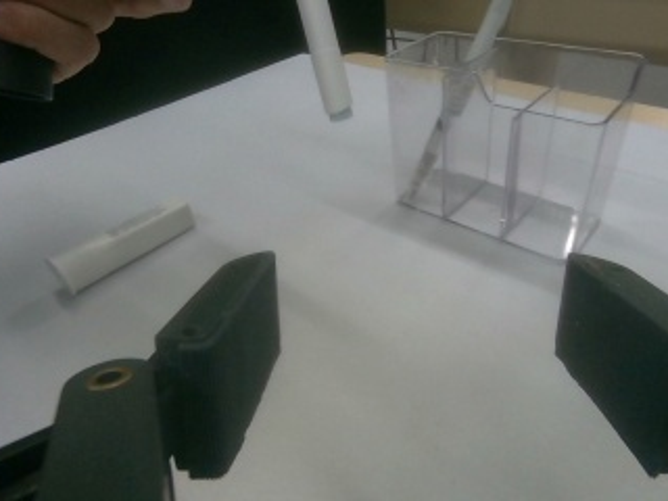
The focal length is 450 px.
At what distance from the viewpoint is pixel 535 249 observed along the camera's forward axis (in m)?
0.259

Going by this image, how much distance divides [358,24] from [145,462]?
1.413 meters

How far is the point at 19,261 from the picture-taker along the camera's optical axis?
32.6cm

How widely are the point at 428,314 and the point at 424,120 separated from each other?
0.114 metres

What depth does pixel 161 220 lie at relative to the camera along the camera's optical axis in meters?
0.313

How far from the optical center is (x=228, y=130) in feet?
1.507

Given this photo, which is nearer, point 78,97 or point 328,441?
point 328,441

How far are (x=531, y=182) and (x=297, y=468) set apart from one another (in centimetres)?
18.2

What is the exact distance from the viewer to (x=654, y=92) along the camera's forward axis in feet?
4.678

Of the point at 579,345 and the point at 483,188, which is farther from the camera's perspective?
the point at 483,188

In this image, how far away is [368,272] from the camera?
10.67 inches

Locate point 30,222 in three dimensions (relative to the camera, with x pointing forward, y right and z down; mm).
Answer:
(367, -230, -21)

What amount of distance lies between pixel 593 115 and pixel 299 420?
23.0 centimetres

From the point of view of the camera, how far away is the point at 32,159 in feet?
1.491

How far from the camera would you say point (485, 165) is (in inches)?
9.88

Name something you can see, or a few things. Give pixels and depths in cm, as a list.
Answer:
- box (520,134): 22.4 cm
- marker (324,57): 19.4 cm

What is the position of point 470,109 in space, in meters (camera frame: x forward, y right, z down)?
(0.238, 0.074, -0.076)

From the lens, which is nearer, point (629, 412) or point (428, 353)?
point (629, 412)
